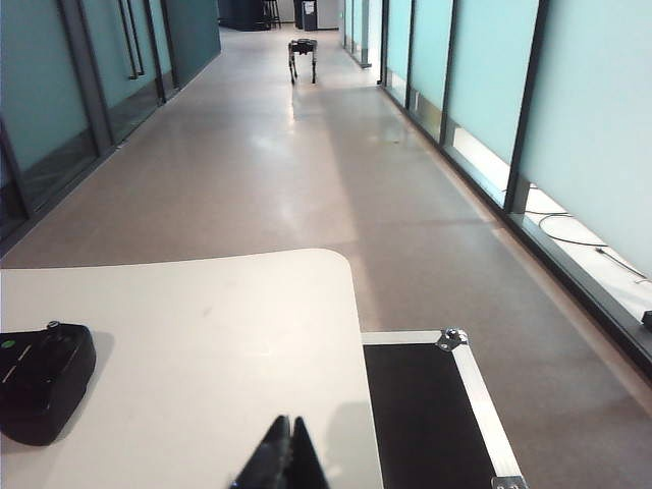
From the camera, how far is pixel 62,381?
In this image, the depth of pixel 62,381 is roughly 36 cm.
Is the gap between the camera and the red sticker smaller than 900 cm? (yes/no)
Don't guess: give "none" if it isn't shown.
none
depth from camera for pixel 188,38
The scene depth at pixel 188,38 is 560 cm.
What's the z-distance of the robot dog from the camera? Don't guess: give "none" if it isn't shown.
Looking through the camera, the robot dog is about 587 cm away.
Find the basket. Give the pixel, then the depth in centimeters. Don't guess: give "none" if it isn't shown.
none
